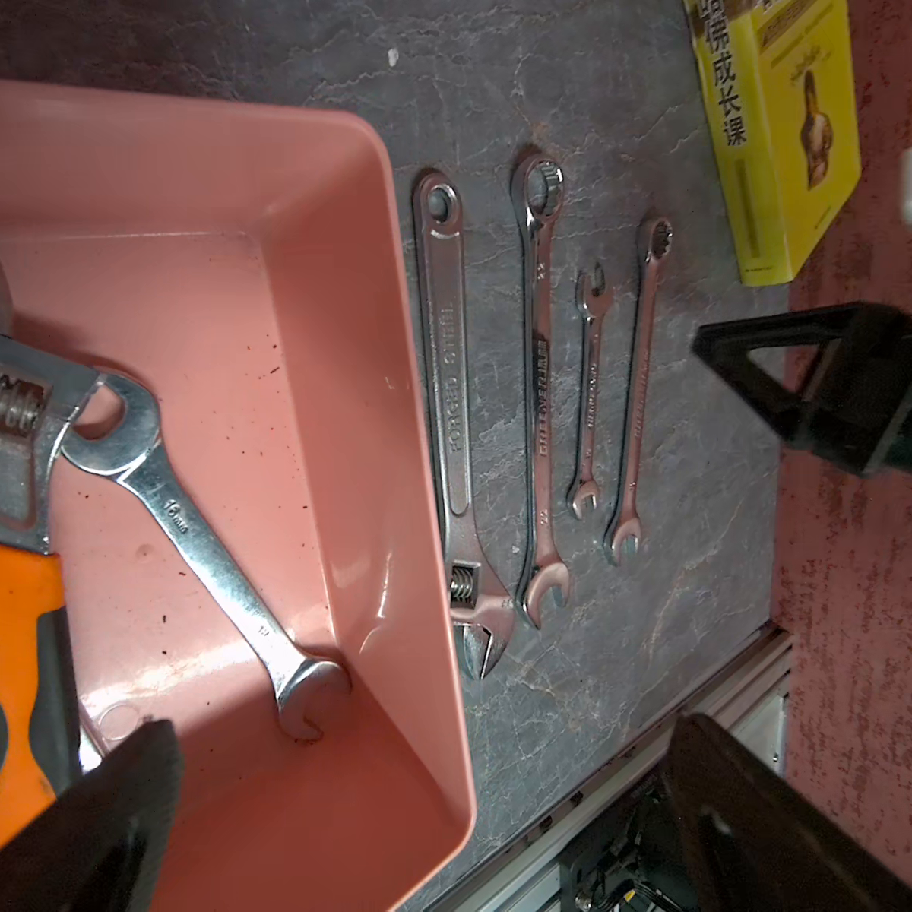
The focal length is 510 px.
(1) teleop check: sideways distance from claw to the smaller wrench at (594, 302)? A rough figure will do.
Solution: right 11 centimeters
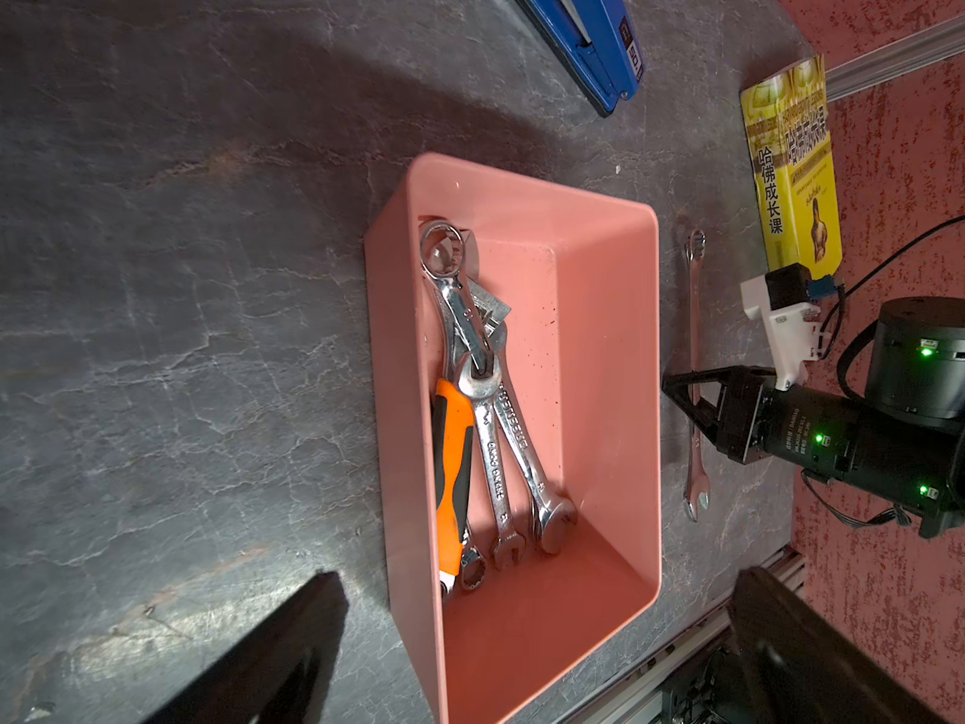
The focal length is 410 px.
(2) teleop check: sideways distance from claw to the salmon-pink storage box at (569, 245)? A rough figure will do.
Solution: right 2 centimeters
